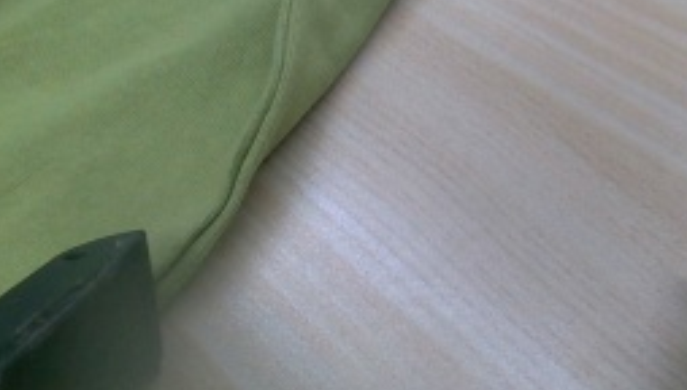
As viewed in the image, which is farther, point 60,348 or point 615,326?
point 615,326

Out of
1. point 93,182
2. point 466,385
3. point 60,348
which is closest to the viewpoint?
point 60,348

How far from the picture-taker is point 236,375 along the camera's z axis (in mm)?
96

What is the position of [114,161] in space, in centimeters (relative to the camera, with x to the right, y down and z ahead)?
(-4.3, -0.6, 11.5)

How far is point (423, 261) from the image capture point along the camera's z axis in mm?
103

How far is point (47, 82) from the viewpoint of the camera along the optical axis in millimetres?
126

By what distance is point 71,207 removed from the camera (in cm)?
11.1

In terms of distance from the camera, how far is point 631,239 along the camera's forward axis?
102 millimetres

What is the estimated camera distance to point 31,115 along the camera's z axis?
122 mm

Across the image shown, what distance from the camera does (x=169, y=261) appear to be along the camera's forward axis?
0.104 metres

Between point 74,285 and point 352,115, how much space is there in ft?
0.216

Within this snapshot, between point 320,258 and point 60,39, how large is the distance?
0.077 meters

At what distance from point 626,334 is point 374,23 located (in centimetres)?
8.0

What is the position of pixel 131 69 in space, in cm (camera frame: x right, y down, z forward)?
(-4.3, -2.6, 12.6)

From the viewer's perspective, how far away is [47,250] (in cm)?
10.7

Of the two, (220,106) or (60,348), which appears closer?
(60,348)

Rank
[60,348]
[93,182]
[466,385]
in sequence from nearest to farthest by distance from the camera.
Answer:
1. [60,348]
2. [466,385]
3. [93,182]

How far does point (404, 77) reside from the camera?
0.123 metres

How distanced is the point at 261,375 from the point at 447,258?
0.122 ft

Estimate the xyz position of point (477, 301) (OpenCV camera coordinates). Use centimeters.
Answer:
(2.3, 1.8, 9.9)

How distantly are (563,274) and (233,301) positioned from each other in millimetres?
57

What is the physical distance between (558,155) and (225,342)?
0.070 metres
